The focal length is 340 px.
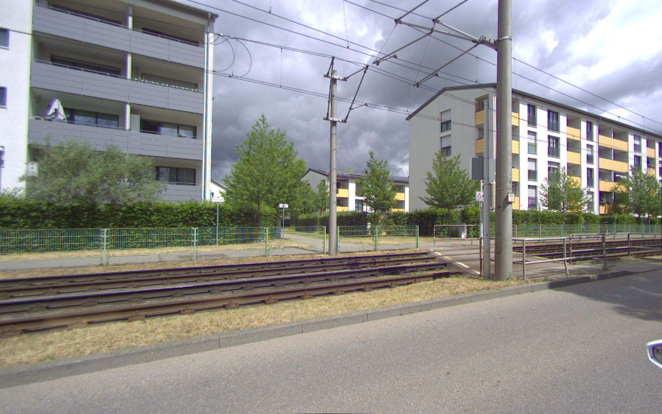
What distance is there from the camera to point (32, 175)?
14182 millimetres

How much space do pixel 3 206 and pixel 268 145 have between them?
46.4ft

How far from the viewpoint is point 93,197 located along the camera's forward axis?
14.7 meters

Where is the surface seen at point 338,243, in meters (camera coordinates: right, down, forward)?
(0.26, 1.65, 17.48)

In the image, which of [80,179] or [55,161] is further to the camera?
[55,161]

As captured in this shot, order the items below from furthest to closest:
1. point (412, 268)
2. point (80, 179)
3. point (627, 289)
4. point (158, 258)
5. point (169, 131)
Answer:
point (169, 131), point (80, 179), point (158, 258), point (412, 268), point (627, 289)

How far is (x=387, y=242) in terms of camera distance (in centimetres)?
1796

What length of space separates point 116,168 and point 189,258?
6.45 meters

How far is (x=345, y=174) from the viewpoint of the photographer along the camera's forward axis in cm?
5449

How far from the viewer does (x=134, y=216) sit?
15.2 metres

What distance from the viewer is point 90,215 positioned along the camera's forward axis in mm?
14604

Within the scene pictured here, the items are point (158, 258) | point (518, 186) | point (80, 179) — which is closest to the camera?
point (158, 258)

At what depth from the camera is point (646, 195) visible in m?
40.4

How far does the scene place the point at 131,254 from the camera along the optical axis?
38.3 ft

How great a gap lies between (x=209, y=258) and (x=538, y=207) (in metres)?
30.2

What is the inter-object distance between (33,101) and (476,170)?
72.0 feet

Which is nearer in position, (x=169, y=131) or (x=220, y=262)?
(x=220, y=262)

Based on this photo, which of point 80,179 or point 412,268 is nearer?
point 412,268

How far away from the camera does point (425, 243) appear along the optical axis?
57.7ft

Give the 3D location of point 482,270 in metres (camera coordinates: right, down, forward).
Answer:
(3.46, 1.37, 7.86)

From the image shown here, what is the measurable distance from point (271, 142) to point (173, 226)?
9.78 metres

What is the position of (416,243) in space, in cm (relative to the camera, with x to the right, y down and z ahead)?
(419, 165, 1718)

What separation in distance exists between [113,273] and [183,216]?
7.38m
